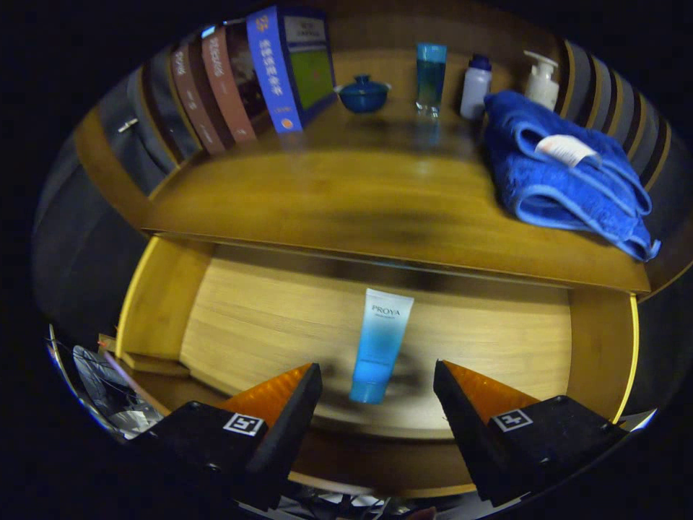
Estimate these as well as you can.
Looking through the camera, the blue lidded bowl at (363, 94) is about 24.8 centimeters away.
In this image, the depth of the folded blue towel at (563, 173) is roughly 11.2 centimeters.
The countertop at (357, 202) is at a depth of 17.4 centimeters.
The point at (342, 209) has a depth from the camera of 17.2 centimeters.
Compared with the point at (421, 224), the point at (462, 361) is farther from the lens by 3.5 centimeters.
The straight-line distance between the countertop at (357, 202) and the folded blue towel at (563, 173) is 17.0 centimeters.
